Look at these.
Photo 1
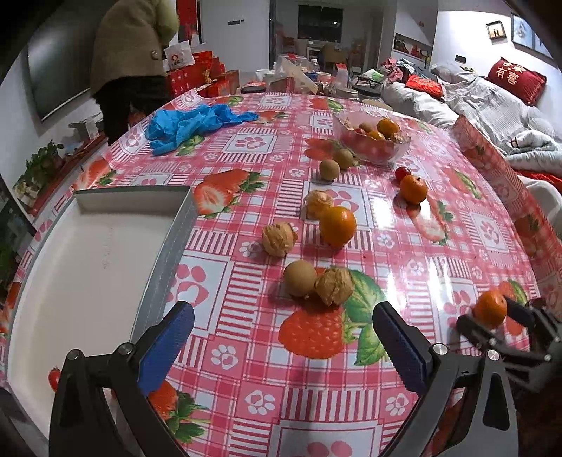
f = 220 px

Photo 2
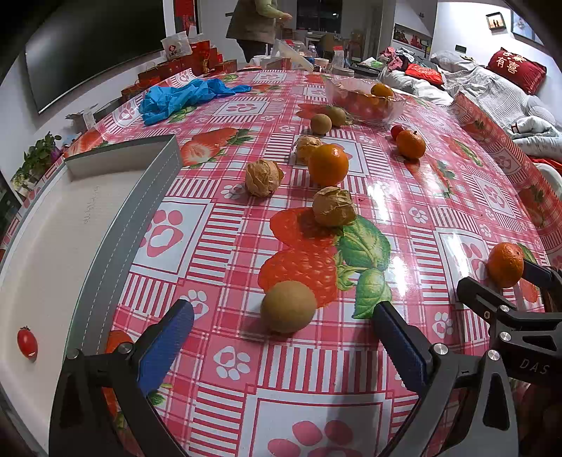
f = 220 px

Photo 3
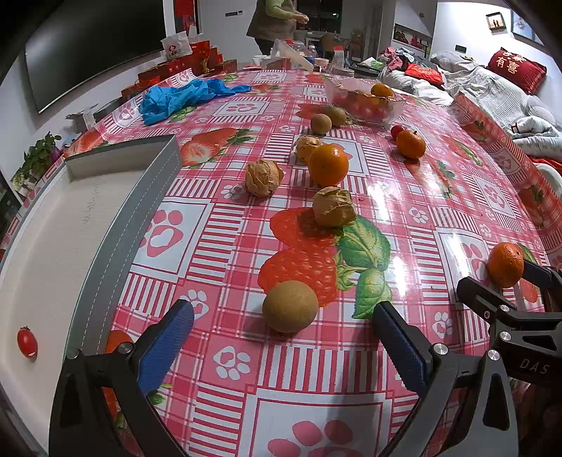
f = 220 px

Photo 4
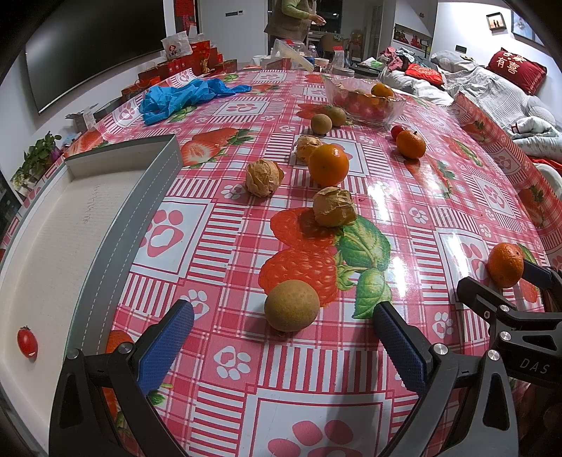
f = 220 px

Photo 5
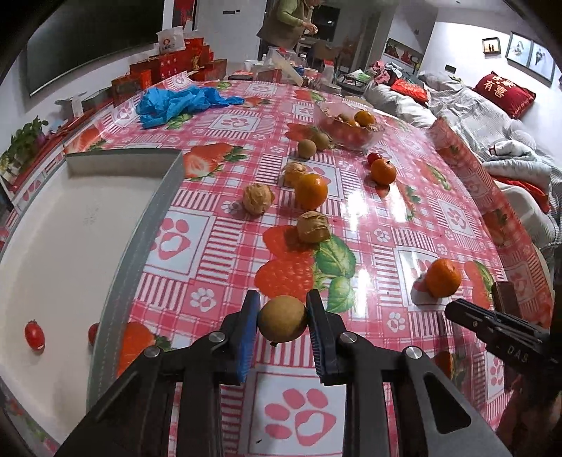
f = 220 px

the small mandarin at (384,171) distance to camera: 25.8 cm
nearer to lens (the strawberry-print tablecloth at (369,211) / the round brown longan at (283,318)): The round brown longan
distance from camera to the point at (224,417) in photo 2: 8.0 cm
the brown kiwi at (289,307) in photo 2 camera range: 9.5 cm
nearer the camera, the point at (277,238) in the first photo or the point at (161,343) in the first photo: The point at (161,343) in the first photo
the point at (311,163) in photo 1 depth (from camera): 28.0 cm
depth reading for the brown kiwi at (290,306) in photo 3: 9.5 cm
